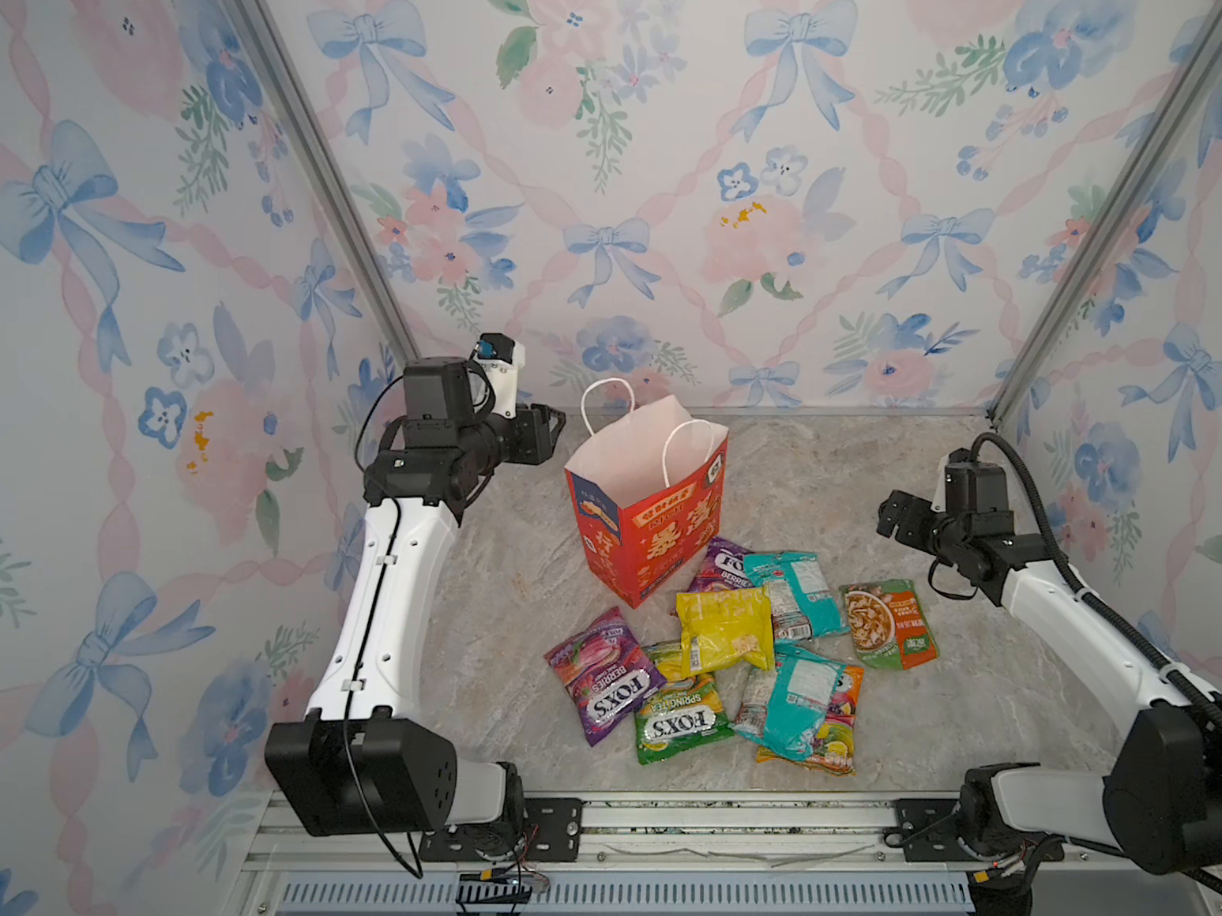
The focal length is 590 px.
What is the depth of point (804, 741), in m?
0.774
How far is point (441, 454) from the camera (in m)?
0.529
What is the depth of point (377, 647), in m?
0.430
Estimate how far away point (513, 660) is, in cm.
90.0
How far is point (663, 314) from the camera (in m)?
1.094
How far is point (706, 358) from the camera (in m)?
1.169
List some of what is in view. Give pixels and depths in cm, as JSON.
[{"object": "green orange soup packet", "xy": [885, 623], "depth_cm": 93.3}, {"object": "yellow snack packet", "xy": [719, 628], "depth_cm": 87.2}, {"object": "green Fox's spring tea bag", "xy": [680, 715], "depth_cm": 82.4}]
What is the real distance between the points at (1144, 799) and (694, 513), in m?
0.578
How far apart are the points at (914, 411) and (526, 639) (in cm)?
90.5
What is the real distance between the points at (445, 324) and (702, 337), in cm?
48.5
